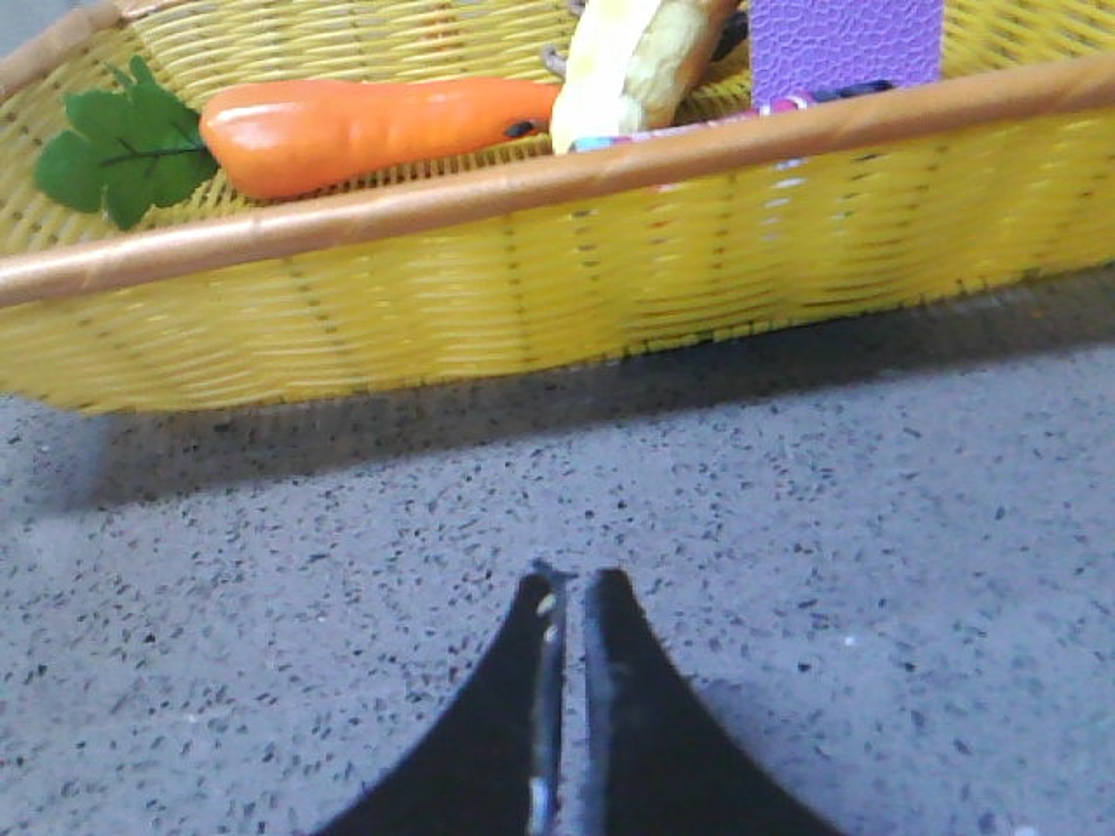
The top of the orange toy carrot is 4.2 centimeters above the work surface.
